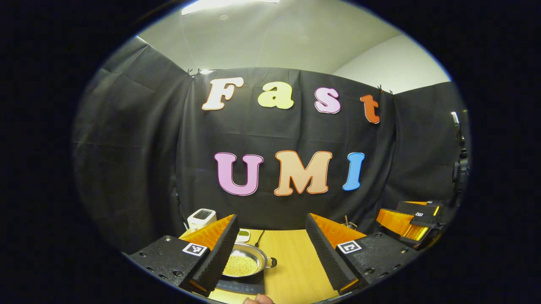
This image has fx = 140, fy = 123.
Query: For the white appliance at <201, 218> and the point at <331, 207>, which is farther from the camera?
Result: The point at <331, 207>.
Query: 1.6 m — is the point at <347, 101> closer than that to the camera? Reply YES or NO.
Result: YES.
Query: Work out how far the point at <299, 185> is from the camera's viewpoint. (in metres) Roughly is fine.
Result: ~0.77 m.
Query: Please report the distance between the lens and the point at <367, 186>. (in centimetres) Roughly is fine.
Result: ~75 cm.
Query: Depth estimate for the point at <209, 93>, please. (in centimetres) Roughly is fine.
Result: ~78 cm.
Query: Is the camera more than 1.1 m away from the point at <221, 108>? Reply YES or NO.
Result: NO.
